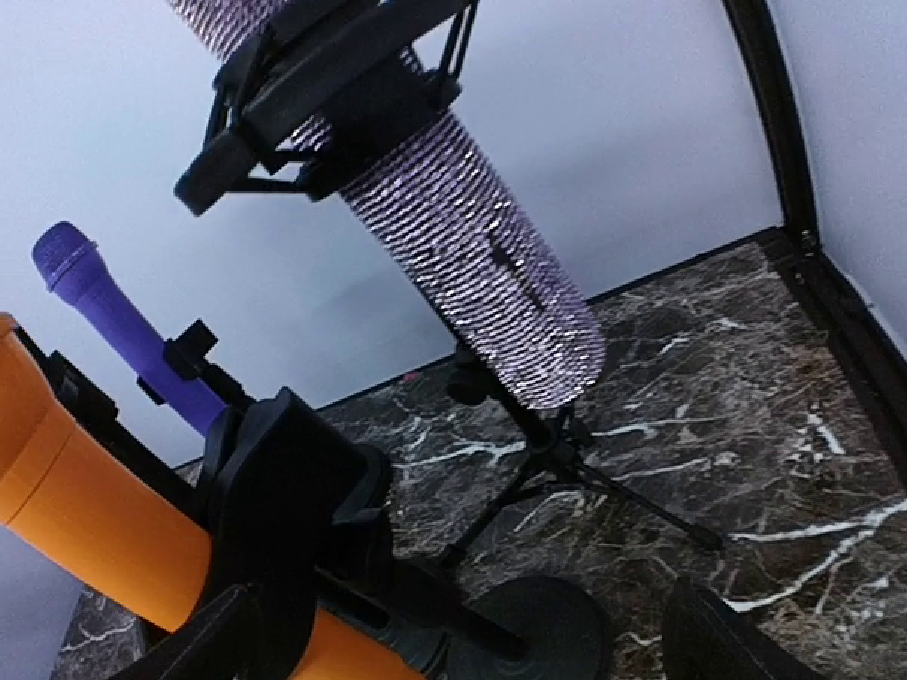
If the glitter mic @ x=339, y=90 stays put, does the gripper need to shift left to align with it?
Yes

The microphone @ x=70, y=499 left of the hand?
Yes

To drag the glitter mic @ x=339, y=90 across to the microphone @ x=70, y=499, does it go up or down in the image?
Down

